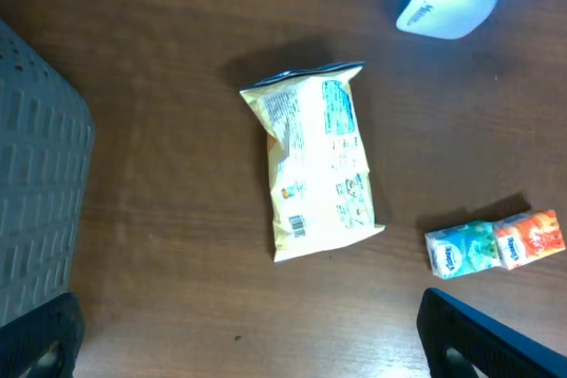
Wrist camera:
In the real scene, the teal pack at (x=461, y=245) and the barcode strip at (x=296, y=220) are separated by 19.8cm, point to point.
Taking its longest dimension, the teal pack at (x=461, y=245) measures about 7.8cm.
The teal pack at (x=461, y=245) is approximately 5.5cm in width.
